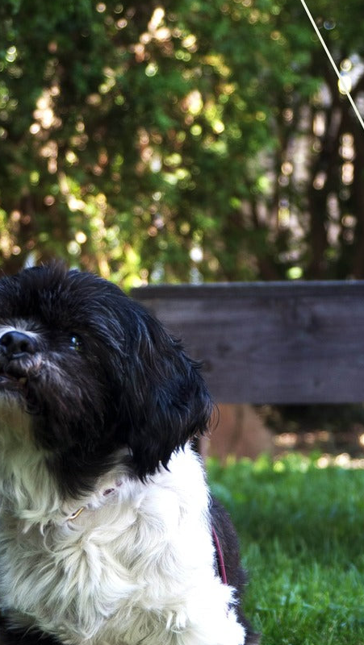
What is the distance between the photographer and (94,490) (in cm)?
207

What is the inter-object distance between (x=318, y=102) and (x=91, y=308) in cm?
556

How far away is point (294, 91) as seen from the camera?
687 centimetres

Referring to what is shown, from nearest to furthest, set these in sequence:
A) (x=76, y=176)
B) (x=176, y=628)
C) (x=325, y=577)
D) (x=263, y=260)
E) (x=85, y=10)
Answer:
(x=176, y=628) → (x=325, y=577) → (x=85, y=10) → (x=76, y=176) → (x=263, y=260)

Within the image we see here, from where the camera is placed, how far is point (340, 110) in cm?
737

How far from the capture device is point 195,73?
201 inches

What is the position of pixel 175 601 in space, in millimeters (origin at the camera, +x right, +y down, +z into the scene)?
(-12, 498, 2003)

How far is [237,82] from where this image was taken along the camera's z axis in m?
5.27

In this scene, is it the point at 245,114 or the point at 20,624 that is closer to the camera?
the point at 20,624

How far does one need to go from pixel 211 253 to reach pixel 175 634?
3.94m

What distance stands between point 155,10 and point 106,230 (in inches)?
36.8

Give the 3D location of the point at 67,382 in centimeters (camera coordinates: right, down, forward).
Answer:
(-19, 10, 193)

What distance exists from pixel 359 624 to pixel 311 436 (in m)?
4.95

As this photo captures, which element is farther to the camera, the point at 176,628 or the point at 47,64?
the point at 47,64

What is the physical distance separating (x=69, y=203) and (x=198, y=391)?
285cm

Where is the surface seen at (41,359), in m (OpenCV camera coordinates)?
(-0.24, 0.06, 1.92)

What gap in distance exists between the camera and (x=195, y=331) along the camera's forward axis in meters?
4.30

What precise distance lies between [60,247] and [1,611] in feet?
8.98

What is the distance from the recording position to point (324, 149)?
7.54 m

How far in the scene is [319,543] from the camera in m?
3.88

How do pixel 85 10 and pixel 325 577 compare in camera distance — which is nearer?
pixel 325 577

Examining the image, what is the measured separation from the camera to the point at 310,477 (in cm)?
552

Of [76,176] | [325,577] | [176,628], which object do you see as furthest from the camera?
[76,176]
